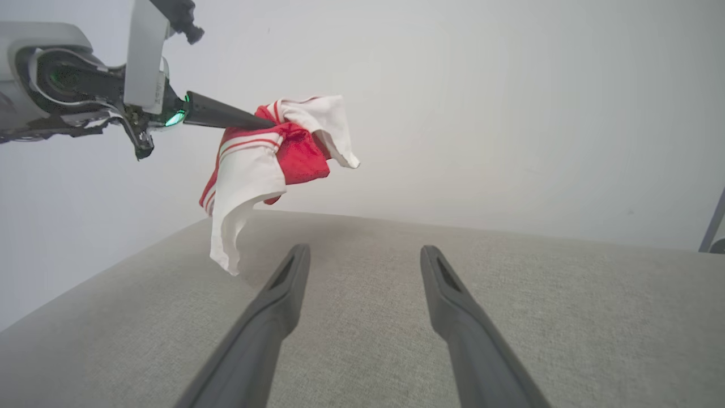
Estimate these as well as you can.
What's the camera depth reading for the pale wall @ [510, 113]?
45.3 cm.
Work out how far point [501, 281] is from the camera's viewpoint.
25.3 cm.
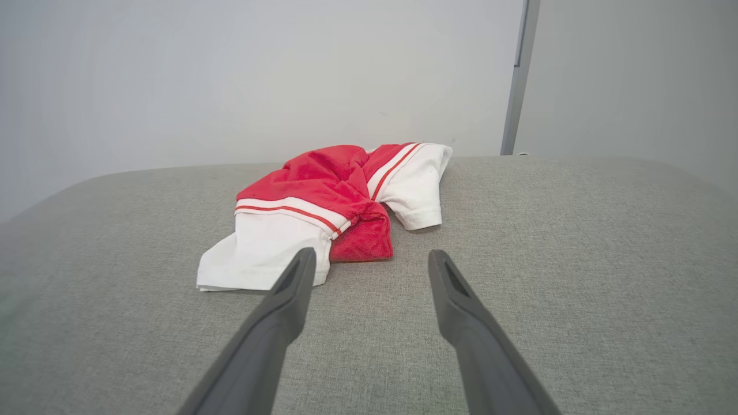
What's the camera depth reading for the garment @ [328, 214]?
23.0 cm.
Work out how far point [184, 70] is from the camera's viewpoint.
59.7 cm.
